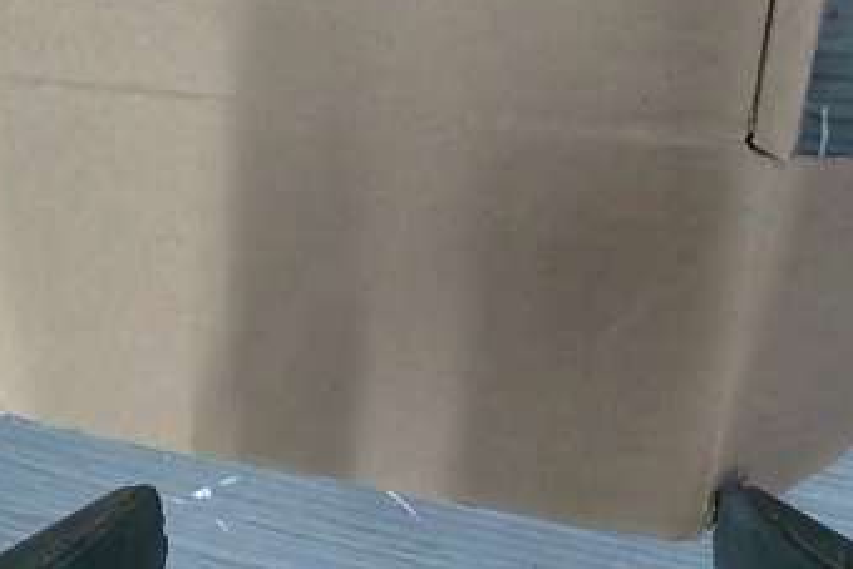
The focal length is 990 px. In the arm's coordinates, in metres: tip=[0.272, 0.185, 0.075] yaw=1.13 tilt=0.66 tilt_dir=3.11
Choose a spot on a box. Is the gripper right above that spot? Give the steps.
Box: at (324, 121)
Going straight down, the gripper lands at: (523, 389)
Error right in the picture ≈ -0.013 m
Error up in the picture ≈ 0.056 m
Picture right, in the arm's axes = (cos(yaw), sin(yaw)) = (cos(1.13), sin(1.13)) = (0.427, 0.904)
Picture up, in the arm's axes = (-sin(yaw), cos(yaw)) = (-0.904, 0.427)
Move = error right × picture right + error up × picture up = -0.013 × (0.427, 0.904) + 0.056 × (-0.904, 0.427) = (-0.056, 0.012) m
Goal = tip + move = (0.272, 0.185) + (-0.056, 0.012) = (0.216, 0.197) m
Length of the move = √((-0.056)² + 0.012²) = 0.057 m
Lined up (within 0.02 m)? 0.057 ≥ 0.02, so no
